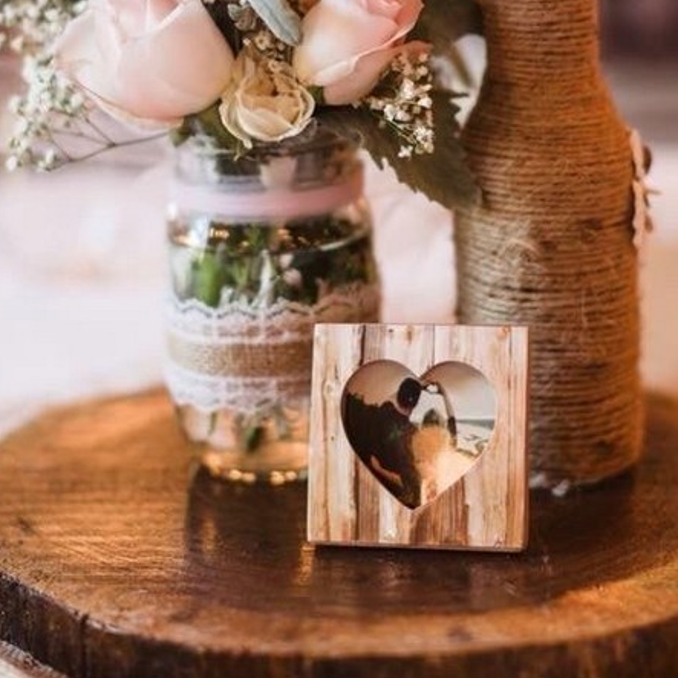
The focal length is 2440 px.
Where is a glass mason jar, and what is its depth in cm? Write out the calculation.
Location: (260, 294)
Edges: (230, 478), (288, 141)
Size in pixels = √((288 - 230)² + (478 - 141)²) = 342 px
Real size ≈ 12.5 cm
Depth = focal length · real size / size in pixels = 2440 · 12.5 / 342 = 89.2 cm
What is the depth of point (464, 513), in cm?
82.3
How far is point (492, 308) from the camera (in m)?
0.885
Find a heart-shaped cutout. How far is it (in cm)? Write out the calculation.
Location: (418, 426)
Edges: (343, 426), (495, 424)
Size in pixels = √((495 - 343)² + (426 - 424)²) = 152 px
Real size ≈ 5.2 cm
Depth = focal length · real size / size in pixels = 2440 · 5.2 / 152 = 83.5 cm
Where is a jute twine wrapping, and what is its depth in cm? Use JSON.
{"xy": [553, 164], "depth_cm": 87.4}
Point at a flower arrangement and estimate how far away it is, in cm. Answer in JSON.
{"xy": [237, 19], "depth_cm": 84.8}
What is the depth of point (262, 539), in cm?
85.1
